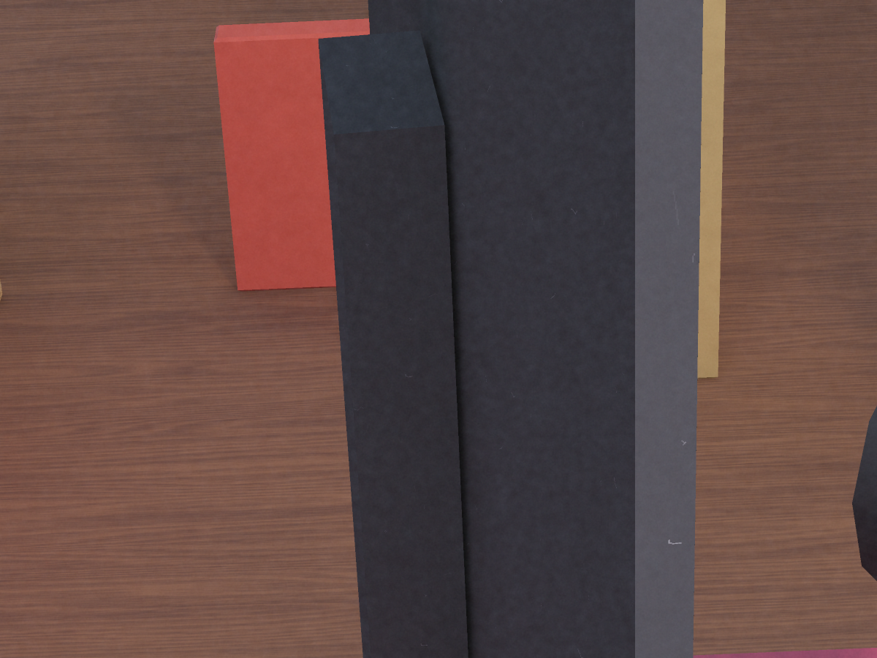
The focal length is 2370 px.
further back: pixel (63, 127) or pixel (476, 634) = pixel (63, 127)
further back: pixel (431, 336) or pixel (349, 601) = pixel (349, 601)
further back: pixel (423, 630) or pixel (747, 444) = pixel (747, 444)
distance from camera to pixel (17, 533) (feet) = 8.3
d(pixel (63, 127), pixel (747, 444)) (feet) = 4.1
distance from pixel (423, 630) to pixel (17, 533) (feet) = 6.5
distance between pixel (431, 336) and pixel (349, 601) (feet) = 6.1
